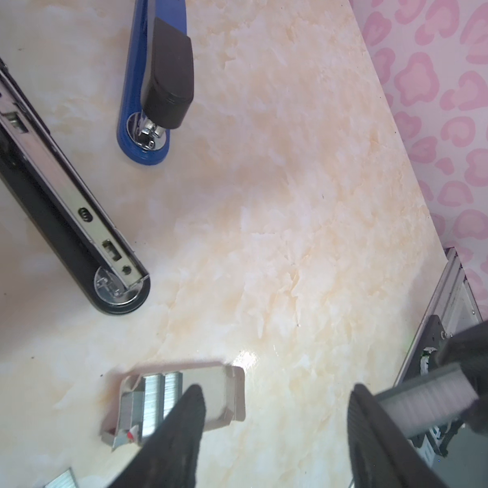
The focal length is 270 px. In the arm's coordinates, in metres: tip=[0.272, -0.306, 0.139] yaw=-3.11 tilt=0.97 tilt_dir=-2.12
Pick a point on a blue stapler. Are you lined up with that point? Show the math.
Blue stapler: at (159, 68)
Going straight down, the gripper lands at: (153, 367)
Offset right in the image ~ -0.038 m (measured in the arm's xy plane; from this camera angle, the point appears right of the landing spot)
Offset up in the image ~ 0.165 m
Image right, in the arm's axes = (cos(yaw), sin(yaw)) = (cos(-3.11), sin(-3.11)) = (-1.000, -0.032)
Image up, in the arm's axes = (-sin(yaw), cos(yaw)) = (0.032, -1.000)
Move = offset right * image right + offset up * image up = -0.038 * (-1.000, -0.032) + 0.165 * (0.032, -1.000) = (0.043, -0.164) m
New position = tip + move = (0.272, -0.306) + (0.043, -0.164) = (0.315, -0.470) m
Distance to move = sqrt(0.043**2 + (-0.164)**2) = 0.170 m
Lined up (within 0.02 m)? 0.170 >= 0.02, so no
